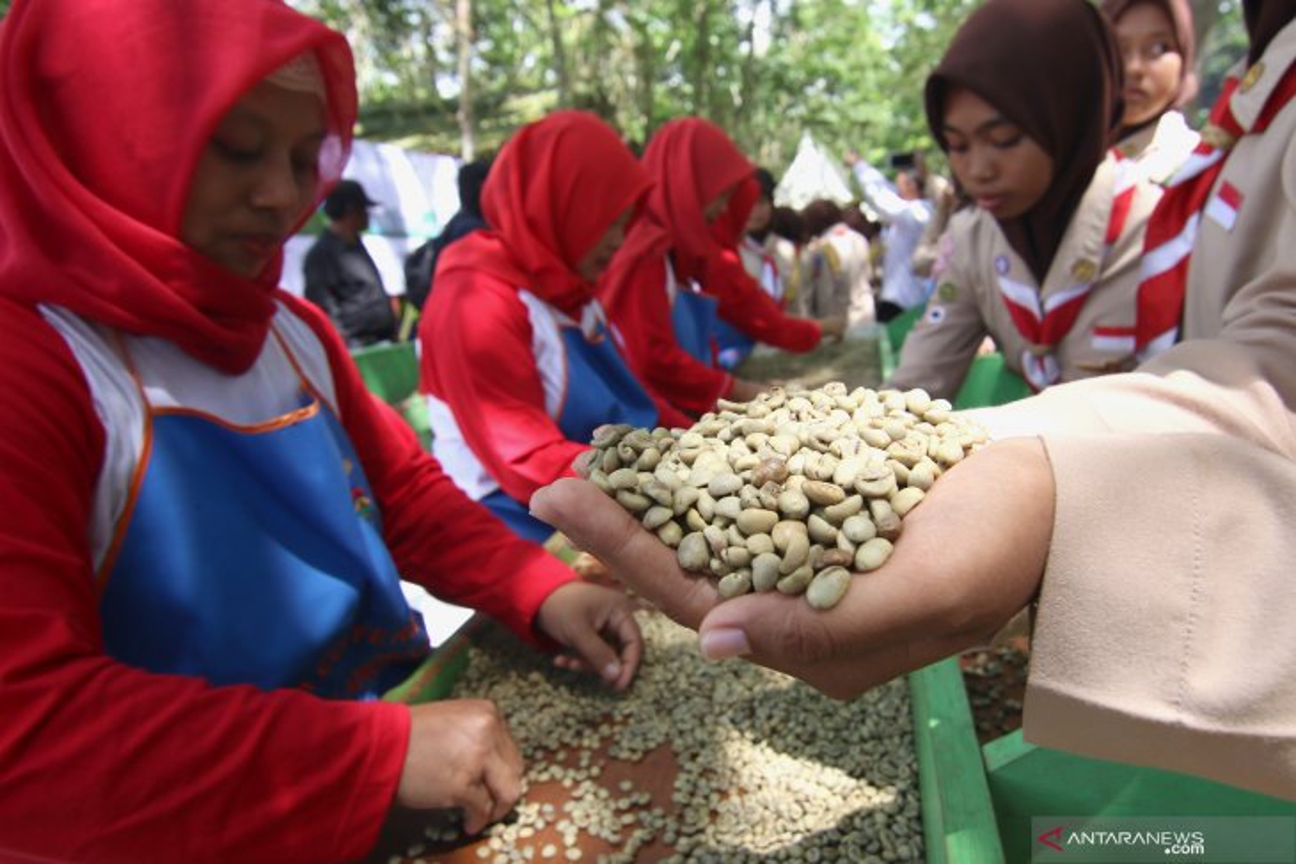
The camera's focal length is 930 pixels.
**How far does the camera sit from the red long-sleeve shirt seen at 497,382? [cm] Digits only.**
161

